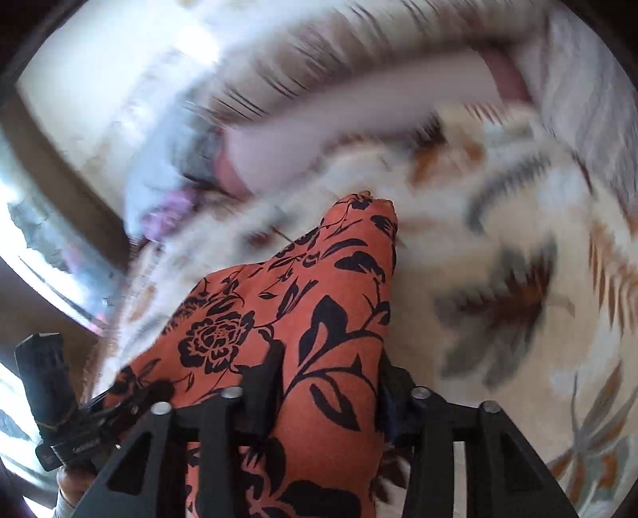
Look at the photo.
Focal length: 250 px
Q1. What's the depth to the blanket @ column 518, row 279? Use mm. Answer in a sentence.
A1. From where the picture was taken, the blanket @ column 518, row 279 is about 183 millimeters away.

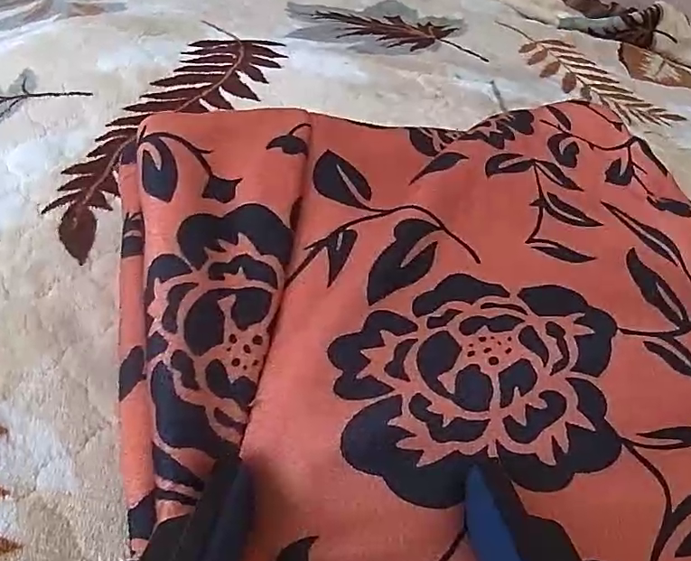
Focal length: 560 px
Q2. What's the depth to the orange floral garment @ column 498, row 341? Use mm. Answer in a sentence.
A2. From where the picture was taken, the orange floral garment @ column 498, row 341 is about 140 millimeters away.

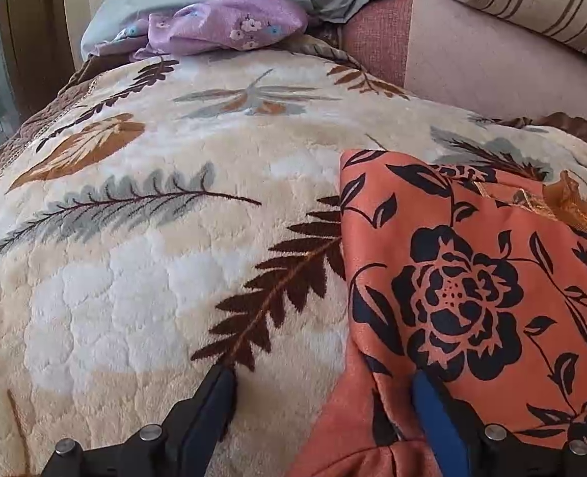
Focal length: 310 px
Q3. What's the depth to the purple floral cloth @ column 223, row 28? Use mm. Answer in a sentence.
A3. From where the picture was taken, the purple floral cloth @ column 223, row 28 is about 335 millimeters away.

